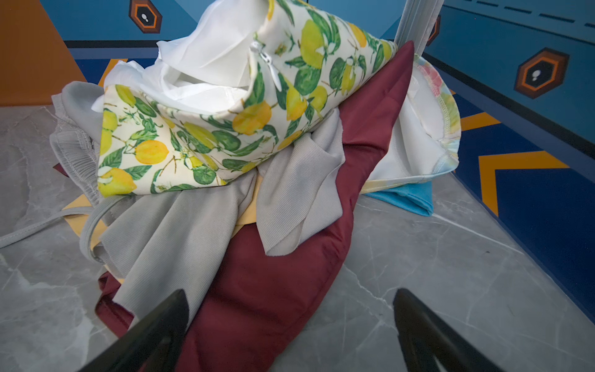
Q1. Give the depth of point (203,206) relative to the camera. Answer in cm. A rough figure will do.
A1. 19 cm.

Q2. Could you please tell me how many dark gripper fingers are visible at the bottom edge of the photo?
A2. There are two dark gripper fingers visible at the bottom edge.

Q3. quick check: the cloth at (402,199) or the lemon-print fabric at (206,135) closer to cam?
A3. The lemon-print fabric.

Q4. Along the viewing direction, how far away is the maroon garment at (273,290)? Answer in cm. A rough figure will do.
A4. 16 cm.

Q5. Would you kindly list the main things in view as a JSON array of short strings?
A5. ["lemon-print fabric", "maroon fabric", "grey fabric", "white fabric", "bright blue fabric", "grey marbled floor", "blue patterned panels", "two dark gripper fingers"]

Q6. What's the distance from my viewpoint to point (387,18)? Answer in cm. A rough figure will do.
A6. 38 cm.

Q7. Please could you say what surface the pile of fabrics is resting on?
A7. On a grey marbled floor

